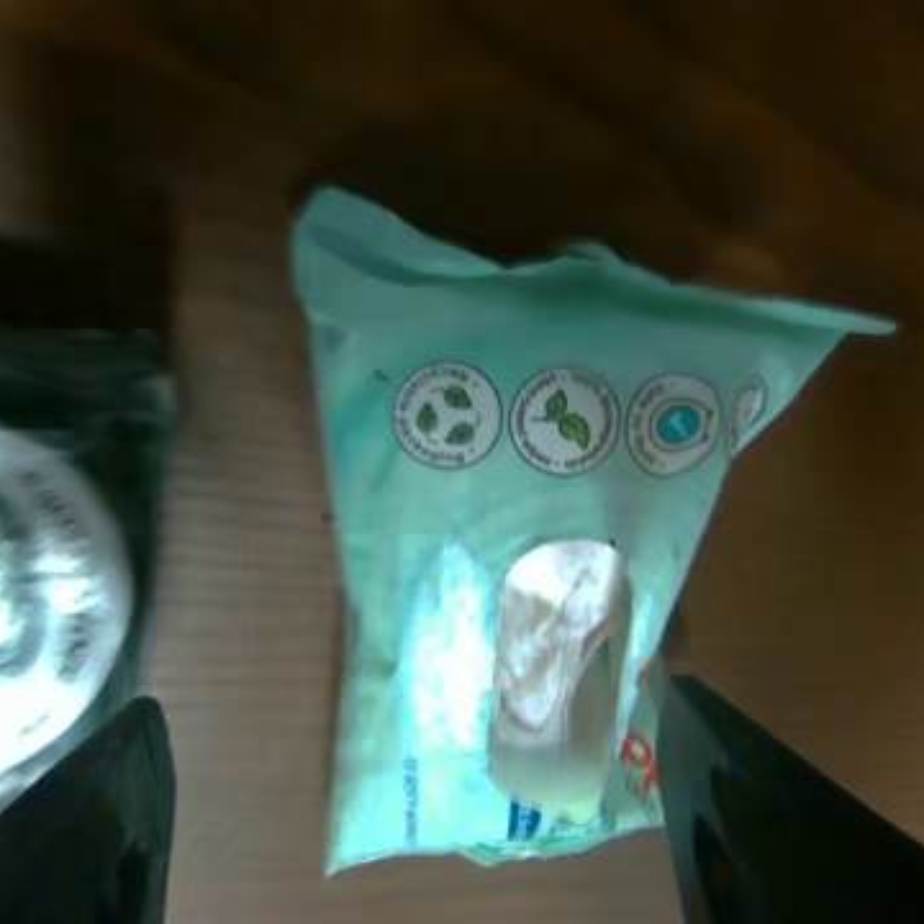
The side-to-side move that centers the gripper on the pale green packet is 2 centimetres to the right.
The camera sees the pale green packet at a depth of 12 centimetres.
